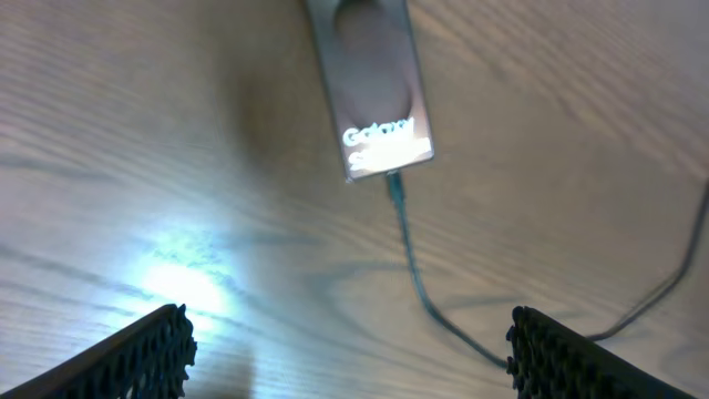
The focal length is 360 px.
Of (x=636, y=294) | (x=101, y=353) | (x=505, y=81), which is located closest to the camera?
(x=101, y=353)

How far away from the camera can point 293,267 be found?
0.915ft

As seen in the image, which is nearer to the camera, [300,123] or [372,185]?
[300,123]

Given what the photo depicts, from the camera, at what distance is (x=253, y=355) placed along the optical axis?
0.276 meters

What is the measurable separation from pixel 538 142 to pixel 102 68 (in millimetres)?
353

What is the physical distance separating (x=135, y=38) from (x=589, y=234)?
43.3 cm

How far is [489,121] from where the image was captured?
1.046ft

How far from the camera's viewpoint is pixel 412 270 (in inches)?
12.25

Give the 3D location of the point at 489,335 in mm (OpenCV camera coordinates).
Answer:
(126, 130, 344)

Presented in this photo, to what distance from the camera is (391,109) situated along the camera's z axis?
11.04 inches

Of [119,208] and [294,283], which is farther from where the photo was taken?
[294,283]

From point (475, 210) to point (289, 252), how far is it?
0.168 meters

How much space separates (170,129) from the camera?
0.796 ft

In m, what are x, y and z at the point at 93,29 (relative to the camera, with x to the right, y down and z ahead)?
(-0.166, -0.107, 0.224)

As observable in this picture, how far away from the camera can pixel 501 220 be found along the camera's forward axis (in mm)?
334

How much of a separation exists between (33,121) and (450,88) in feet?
0.965

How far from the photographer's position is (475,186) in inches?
12.67

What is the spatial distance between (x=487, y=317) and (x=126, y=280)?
0.303 metres

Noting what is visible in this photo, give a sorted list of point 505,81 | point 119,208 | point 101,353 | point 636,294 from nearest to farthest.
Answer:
point 101,353
point 119,208
point 505,81
point 636,294

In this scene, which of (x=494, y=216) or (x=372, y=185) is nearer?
(x=372, y=185)

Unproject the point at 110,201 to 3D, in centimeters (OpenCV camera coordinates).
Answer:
(-16.4, 0.1, 23.6)

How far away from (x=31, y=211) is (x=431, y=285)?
29.4cm

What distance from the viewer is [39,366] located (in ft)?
0.767
